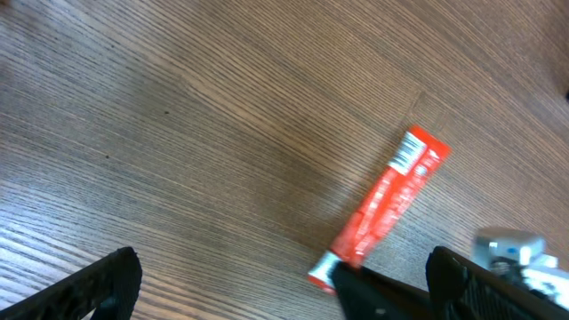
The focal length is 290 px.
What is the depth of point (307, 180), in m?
0.223
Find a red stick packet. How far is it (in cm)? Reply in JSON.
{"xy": [423, 152], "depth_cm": 24.3}
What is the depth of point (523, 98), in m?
0.273
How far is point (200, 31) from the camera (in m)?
0.186
